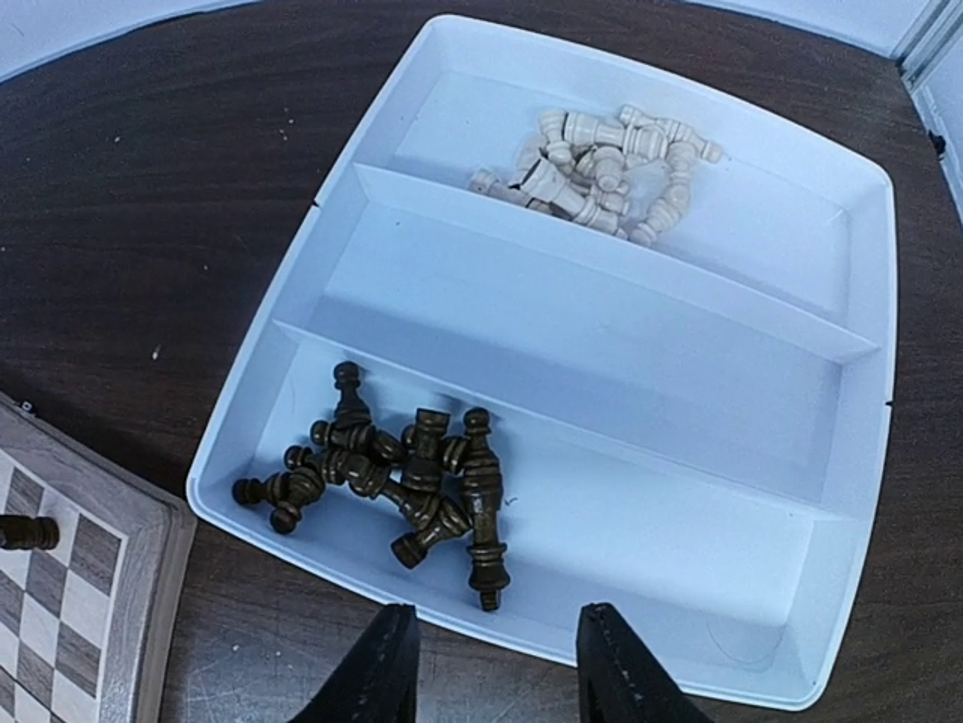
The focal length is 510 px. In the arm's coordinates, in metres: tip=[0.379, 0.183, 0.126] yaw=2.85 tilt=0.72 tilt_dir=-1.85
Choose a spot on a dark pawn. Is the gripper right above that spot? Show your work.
Dark pawn: pixel (449, 523)
Where the gripper would land: (500, 575)
Offset right in the image ~ -0.019 m
Offset up in the image ~ 0.020 m
Image right, in the arm's axes = (cos(yaw), sin(yaw)) = (cos(2.85), sin(2.85)) = (-0.958, 0.287)
Image up, in the arm's axes = (-sin(yaw), cos(yaw)) = (-0.287, -0.958)
Move = offset right * image right + offset up * image up = -0.019 * (-0.958, 0.287) + 0.020 * (-0.287, -0.958) = (0.012, -0.025) m
New position = tip + move = (0.379, 0.183) + (0.012, -0.025) = (0.391, 0.158) m
Length of the move = sqrt(0.012**2 + (-0.025)**2) = 0.028 m
Lined up (within 0.02 m)? 0.028 >= 0.02, so no
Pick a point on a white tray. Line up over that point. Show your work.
White tray: pixel (686, 392)
Where the gripper would land: (500, 575)
Offset right in the image ~ 0.085 m
Offset up in the image ~ 0.074 m
Image right, in the arm's axes = (cos(yaw), sin(yaw)) = (cos(2.85), sin(2.85)) = (-0.958, 0.287)
Image up, in the arm's axes = (-sin(yaw), cos(yaw)) = (-0.287, -0.958)
Move = offset right * image right + offset up * image up = 0.085 * (-0.958, 0.287) + 0.074 * (-0.287, -0.958) = (-0.103, -0.046) m
New position = tip + move = (0.379, 0.183) + (-0.103, -0.046) = (0.276, 0.137) m
Length of the move = sqrt((-0.103)**2 + (-0.046)**2) = 0.113 m
Lined up before the move (within 0.02 m)? 0.113 >= 0.02, so no
